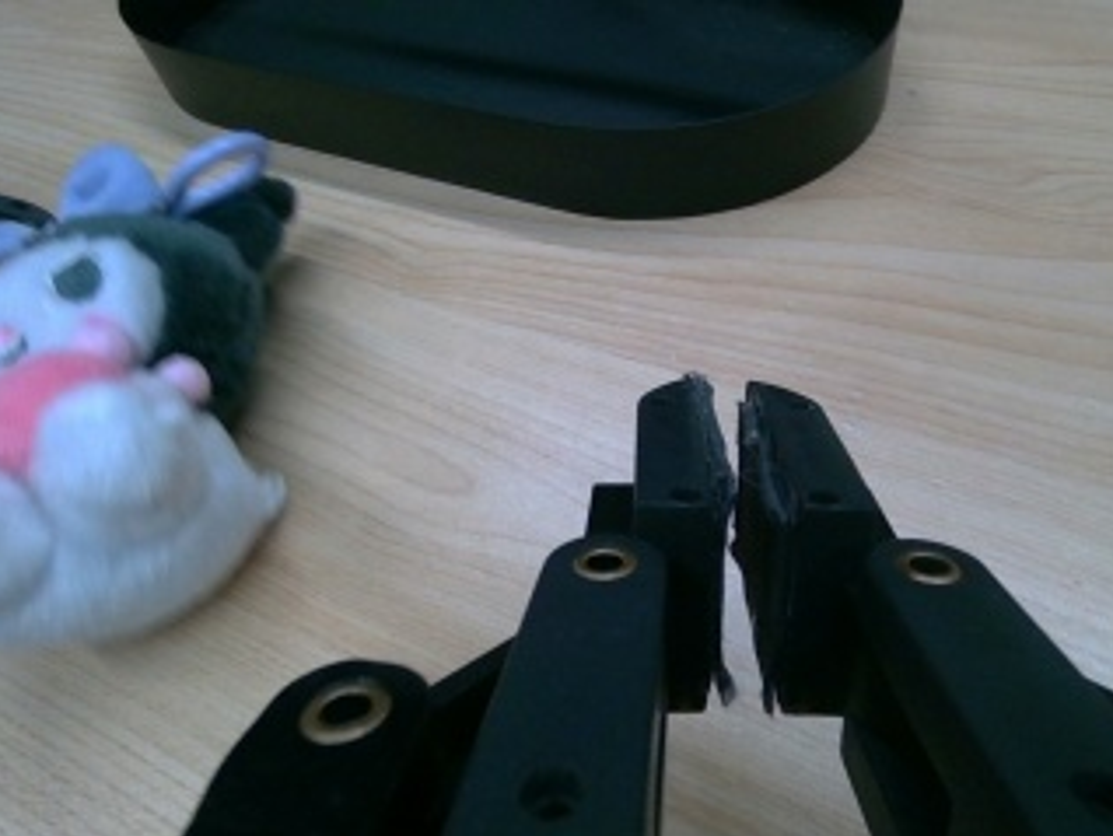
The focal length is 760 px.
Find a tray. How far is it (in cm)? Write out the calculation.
Position in the image: (621, 110)
Endpoints: (183, 108), (880, 108)
Apparent size = 880 − 183 = 697 px
Real size ≈ 24.3 cm
Distance = focal length × real size / apparent size = 760 × 24.3 / 697 = 26.5 cm
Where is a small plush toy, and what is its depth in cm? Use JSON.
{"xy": [96, 501], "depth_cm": 12.3}
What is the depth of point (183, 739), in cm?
14.0
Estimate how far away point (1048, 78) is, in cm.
25.3
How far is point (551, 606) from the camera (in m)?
0.067
